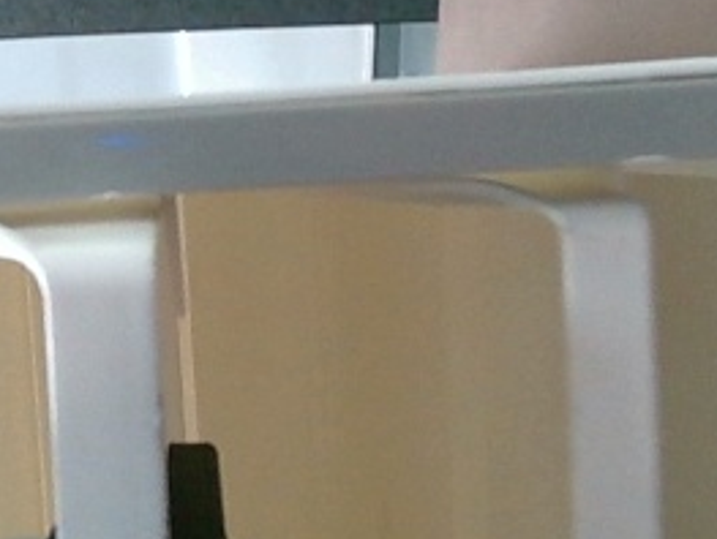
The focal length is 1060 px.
- Does the surface at [173, 385] lie farther from the camera than the surface at [437, 469]? (yes/no)
- no
- Does the drawer handle at [107, 377] lie farther from the camera than the surface at [423, 445]? (yes/no)
- no
- Does the surface at [342, 338] lie farther from the camera than the surface at [99, 428]? (yes/no)
- yes
- What distance is the surface at [72, 534] from the camera at? Tell me briefly.
- Depth: 12.0 cm.
- how far away is the surface at [156, 401] from the camera in this shot
Tell me briefly.
- The surface at [156, 401] sits about 12.1 cm away.
- Quick check: how far is the surface at [437, 469] from the drawer handle at [107, 377]? Tell me briefly.
- Estimated: 11.4 cm.
